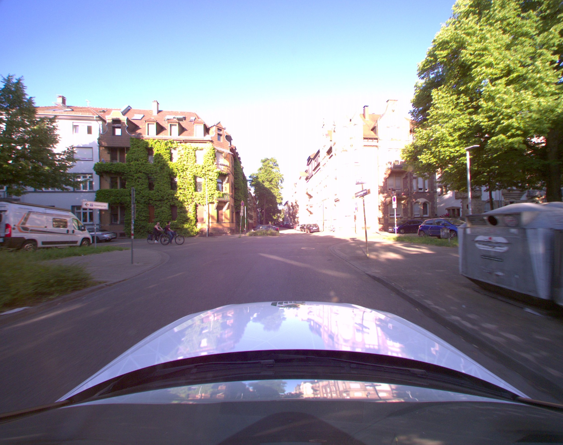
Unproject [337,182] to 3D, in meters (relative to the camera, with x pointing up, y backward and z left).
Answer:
(5.26, -28.68, -7.13)

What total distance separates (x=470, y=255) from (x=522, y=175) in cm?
1485

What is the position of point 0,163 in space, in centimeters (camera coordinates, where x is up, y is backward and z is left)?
(329, -1208, 1635)

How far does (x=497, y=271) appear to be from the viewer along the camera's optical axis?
350 centimetres

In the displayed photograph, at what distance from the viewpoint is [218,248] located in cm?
1254

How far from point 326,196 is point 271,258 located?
28.1 m

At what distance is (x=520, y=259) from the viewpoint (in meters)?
3.13

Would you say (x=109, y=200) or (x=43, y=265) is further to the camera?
(x=109, y=200)

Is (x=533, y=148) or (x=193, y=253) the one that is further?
(x=533, y=148)

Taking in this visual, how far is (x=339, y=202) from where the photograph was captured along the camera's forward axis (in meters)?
28.9

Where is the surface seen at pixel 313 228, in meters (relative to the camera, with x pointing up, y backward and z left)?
(-1.04, -32.80, -4.37)

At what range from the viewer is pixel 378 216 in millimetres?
28122

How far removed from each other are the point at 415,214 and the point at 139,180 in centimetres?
3518

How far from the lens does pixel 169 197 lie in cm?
2435

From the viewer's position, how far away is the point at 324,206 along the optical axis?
118ft

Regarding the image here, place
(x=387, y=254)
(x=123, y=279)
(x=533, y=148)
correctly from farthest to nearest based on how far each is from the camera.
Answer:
(x=533, y=148) → (x=387, y=254) → (x=123, y=279)

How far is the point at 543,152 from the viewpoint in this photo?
1165 cm

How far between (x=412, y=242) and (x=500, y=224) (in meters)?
9.91

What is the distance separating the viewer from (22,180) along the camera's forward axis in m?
14.1

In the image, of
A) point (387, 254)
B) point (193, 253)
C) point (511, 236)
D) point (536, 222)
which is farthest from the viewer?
point (193, 253)

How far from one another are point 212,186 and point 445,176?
2238 centimetres

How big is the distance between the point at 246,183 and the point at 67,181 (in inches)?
1276

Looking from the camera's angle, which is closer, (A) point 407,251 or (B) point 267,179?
(A) point 407,251
